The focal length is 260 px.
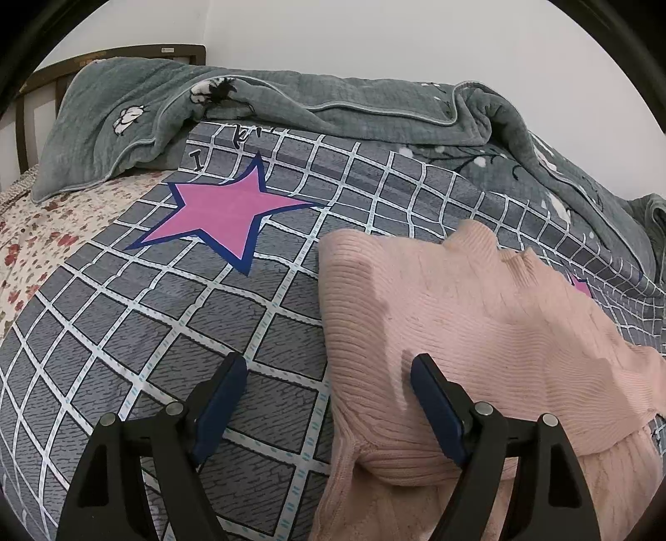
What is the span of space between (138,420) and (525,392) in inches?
7.11

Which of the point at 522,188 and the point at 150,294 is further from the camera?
the point at 522,188

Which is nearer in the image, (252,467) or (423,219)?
(252,467)

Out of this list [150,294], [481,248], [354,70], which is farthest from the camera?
[354,70]

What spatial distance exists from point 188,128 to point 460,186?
392 millimetres

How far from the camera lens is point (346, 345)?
0.383ft

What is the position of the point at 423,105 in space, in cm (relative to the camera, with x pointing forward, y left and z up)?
(29.3, -14.2, 27.6)

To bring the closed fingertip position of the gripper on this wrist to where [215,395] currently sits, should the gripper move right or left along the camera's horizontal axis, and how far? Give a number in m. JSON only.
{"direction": "left", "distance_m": 0.039}

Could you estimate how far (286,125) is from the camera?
0.932 feet

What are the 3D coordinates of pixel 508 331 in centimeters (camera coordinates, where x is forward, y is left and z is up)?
(14.5, -12.5, -2.9)

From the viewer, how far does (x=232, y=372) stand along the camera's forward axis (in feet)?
0.308

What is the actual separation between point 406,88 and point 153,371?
47.9cm

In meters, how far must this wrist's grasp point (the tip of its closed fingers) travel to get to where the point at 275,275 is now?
0.065

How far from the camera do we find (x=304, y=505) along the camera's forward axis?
7.1 cm

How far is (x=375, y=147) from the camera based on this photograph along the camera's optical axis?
27.6 cm

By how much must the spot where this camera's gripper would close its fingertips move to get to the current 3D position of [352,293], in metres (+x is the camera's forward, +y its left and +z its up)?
(0.009, -0.013, 0.033)

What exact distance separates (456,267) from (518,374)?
0.338 ft

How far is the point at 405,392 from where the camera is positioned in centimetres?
10.1

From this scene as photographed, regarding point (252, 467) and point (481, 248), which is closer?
point (252, 467)

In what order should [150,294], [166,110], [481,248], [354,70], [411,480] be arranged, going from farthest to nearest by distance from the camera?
[354,70], [166,110], [481,248], [150,294], [411,480]

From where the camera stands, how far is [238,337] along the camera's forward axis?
0.409ft

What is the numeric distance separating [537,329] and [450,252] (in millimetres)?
104

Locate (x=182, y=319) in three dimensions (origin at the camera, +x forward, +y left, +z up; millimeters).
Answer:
(125, 81, -17)

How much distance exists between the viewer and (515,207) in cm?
26.2

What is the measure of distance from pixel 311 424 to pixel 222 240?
0.148m

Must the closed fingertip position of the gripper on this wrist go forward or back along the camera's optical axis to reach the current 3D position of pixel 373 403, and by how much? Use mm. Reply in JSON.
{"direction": "back", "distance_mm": 35}

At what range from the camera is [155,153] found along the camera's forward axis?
0.949ft
